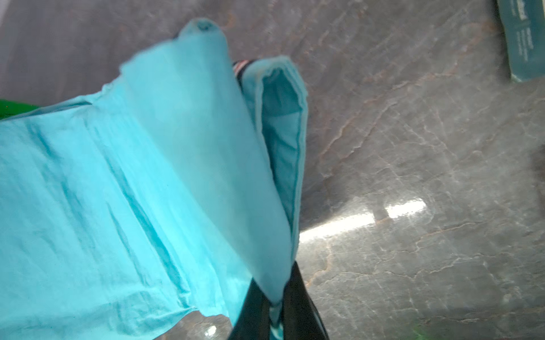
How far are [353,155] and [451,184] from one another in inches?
3.49

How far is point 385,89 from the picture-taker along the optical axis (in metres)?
0.180

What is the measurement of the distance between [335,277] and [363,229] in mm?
70

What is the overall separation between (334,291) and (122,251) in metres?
0.240

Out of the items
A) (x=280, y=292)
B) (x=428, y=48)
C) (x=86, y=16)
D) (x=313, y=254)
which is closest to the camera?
(x=280, y=292)

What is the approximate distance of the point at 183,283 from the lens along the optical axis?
6.94 inches

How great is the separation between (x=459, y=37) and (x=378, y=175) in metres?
0.123

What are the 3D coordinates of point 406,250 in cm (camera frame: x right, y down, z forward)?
(14.2, 8.1, 20.1)

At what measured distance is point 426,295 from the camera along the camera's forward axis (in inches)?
7.97

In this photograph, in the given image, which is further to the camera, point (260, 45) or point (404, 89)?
point (260, 45)

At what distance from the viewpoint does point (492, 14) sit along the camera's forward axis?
0.148 m

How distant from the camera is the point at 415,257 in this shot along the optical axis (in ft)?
0.651

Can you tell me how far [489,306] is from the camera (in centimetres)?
18.5

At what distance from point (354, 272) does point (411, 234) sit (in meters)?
0.075

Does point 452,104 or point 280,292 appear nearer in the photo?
point 280,292

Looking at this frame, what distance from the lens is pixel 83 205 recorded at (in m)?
0.190

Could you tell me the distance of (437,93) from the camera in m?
0.168

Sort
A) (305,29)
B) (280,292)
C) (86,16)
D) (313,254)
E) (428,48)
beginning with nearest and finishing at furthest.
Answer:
(280,292)
(428,48)
(305,29)
(313,254)
(86,16)

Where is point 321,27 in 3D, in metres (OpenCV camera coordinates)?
(0.049, -0.129, 0.186)

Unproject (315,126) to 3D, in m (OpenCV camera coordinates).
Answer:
(0.048, -0.042, 0.207)

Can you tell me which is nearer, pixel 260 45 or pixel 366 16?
pixel 366 16

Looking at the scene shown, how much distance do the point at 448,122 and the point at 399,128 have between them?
0.038 meters

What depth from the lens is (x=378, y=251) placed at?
0.210m
